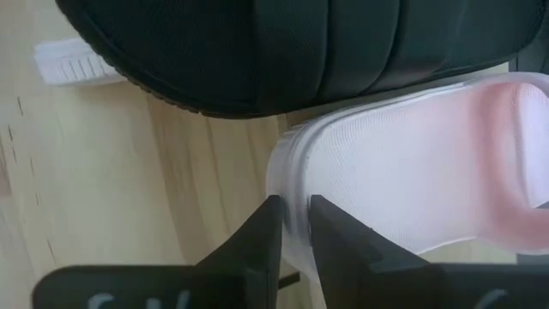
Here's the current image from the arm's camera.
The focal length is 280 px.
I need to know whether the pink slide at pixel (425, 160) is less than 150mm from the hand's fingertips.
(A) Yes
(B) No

(A) Yes

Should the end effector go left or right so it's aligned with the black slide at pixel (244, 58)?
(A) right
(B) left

(B) left

